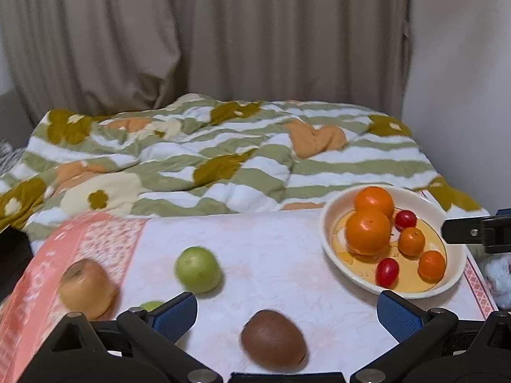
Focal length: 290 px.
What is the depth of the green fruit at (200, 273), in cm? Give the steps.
True size: about 5.2 cm
Edge pixels: (183, 250), (212, 289)
Apparent size = sqrt((212 - 183)^2 + (289 - 250)^2) = 49 px
Depth = focal length * true size / apparent size = 290 * 5.2 / 49 = 30.8 cm
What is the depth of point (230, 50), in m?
1.18
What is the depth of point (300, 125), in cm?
94.8
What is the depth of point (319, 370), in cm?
25.2
